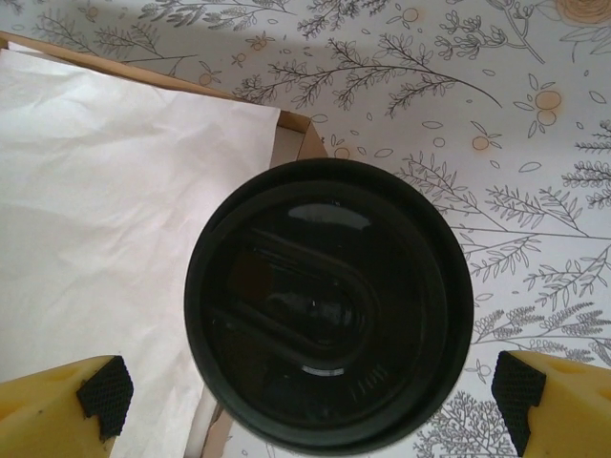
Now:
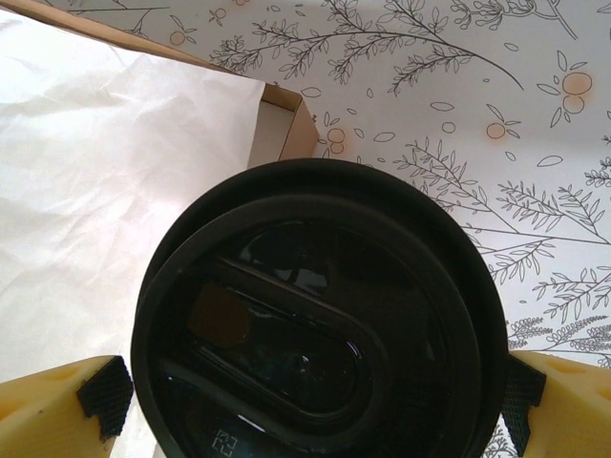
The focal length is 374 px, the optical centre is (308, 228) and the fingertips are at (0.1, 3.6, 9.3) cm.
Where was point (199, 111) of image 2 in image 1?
[226, 135]
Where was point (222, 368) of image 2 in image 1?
[253, 313]
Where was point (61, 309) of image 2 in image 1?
[111, 307]
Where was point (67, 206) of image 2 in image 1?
[116, 219]
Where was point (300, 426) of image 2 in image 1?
[312, 354]
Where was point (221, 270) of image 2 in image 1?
[253, 238]
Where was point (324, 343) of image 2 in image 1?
[329, 291]
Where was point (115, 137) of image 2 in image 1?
[157, 160]
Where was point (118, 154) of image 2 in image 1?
[160, 173]
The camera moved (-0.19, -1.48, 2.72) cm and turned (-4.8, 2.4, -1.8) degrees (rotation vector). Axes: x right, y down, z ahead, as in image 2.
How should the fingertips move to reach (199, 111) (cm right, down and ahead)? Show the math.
Match in image 1: (226, 135)
Lens distortion: small
With the camera's turn undone = (226, 135) rotated by (4.8, -2.4, 1.8) degrees = (211, 97)
Parallax in y = 97 − 111 = -14 px
Pixels from centre = 97 − 228 = -131 px
Depth = (focal length × move down − pixels from centre × move ahead) ÷ parallax = (374 × (-1.48) − (-131) × 2.72) ÷ (-14) = (-553.52 − (-356.32)) ÷ (-14) = -197.2 ÷ (-14) = 14.1 cm
Right of the camera = (x − centre x) × depth ÷ focal length = (199 − 308) × 14.1 ÷ 374 = -4.1 cm
Down from the camera = (y − centre y) × depth ÷ focal length = (111 − 228) × 14.1 ÷ 374 = -4.4 cm
From the fingertips = (right, down, depth) − fingertips = (-4.1, -4.4, 14.1) − (0.1, 3.6, 9.3) = (-4.2, -8.0, 4.8) cm
Between the fingers? no
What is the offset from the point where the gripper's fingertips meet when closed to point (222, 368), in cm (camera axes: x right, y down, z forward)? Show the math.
Match in image 1: (253, 313)
Lens distortion: small
With the camera's turn undone = (253, 313) rotated by (4.8, -2.4, 1.8) degrees = (236, 279)
Parallax in y = 279 − 368 = -89 px
Pixels from centre = 279 − 228 = 51 px
Depth = (focal length × move down − pixels from centre × move ahead) ÷ parallax = (374 × (-1.48) − 51 × 2.72) ÷ (-89) = (-553.52 − 138.72) ÷ (-89) = -692.24 ÷ (-89) = 7.8 cm
Right of the camera = (x − centre x) × depth ÷ focal length = (222 − 308) × 7.8 ÷ 374 = -1.8 cm
Down from the camera = (y − centre y) × depth ÷ focal length = (368 − 228) × 7.8 ÷ 374 = 2.9 cm
From the fingertips = (right, down, depth) − fingertips = (-1.8, 2.9, 7.8) − (0.1, 3.6, 9.3) = (-1.9, -0.7, -1.5) cm
Between the fingers? maybe
